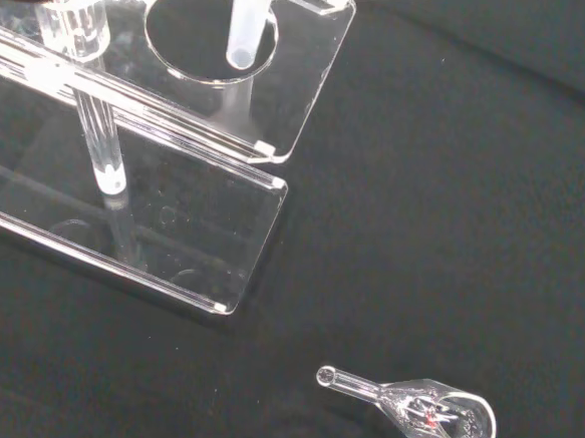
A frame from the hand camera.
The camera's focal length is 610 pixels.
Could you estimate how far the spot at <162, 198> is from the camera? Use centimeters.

38.7

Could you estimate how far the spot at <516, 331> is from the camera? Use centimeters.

39.6

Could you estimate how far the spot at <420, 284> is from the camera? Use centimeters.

39.7

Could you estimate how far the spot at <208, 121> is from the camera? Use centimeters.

25.7

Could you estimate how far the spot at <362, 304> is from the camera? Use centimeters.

38.5

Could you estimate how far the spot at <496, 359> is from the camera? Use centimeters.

38.7

